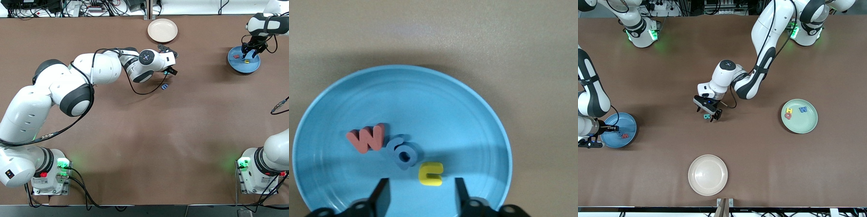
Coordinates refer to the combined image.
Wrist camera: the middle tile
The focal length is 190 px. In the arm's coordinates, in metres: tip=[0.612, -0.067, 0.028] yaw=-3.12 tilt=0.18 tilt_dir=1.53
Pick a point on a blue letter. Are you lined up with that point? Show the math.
Blue letter: at (402, 151)
Spot straight below the gripper: (423, 171)
Error right in the picture ≈ -0.018 m
Error up in the picture ≈ 0.023 m
Picture right, in the arm's axes = (cos(yaw), sin(yaw)) = (cos(-3.12), sin(-3.12)) = (-1.000, -0.022)
Picture up, in the arm's axes = (-sin(yaw), cos(yaw)) = (0.022, -1.000)
Move = error right * picture right + error up * picture up = -0.018 * (-1.000, -0.022) + 0.023 * (0.022, -1.000) = (0.019, -0.023) m
Target = tip + move = (0.612, -0.067) + (0.019, -0.023) = (0.631, -0.090) m
Distance to move = sqrt(0.019^2 + (-0.023)^2) = 0.030 m
Lined up (within 0.02 m)? 0.030 >= 0.02, so no
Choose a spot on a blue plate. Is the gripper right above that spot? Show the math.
Blue plate: at (424, 92)
Spot straight below the gripper: (423, 171)
Error right in the picture ≈ 0.003 m
Error up in the picture ≈ 0.078 m
Picture right, in the arm's axes = (cos(yaw), sin(yaw)) = (cos(-3.12), sin(-3.12)) = (-1.000, -0.022)
Picture up, in the arm's axes = (-sin(yaw), cos(yaw)) = (0.022, -1.000)
Move = error right * picture right + error up * picture up = 0.003 * (-1.000, -0.022) + 0.078 * (0.022, -1.000) = (-0.001, -0.078) m
Target = tip + move = (0.612, -0.067) + (-0.001, -0.078) = (0.611, -0.145) m
Distance to move = sqrt((-0.001)^2 + (-0.078)^2) = 0.078 m
Lined up (within 0.02 m)? 0.078 >= 0.02, so no
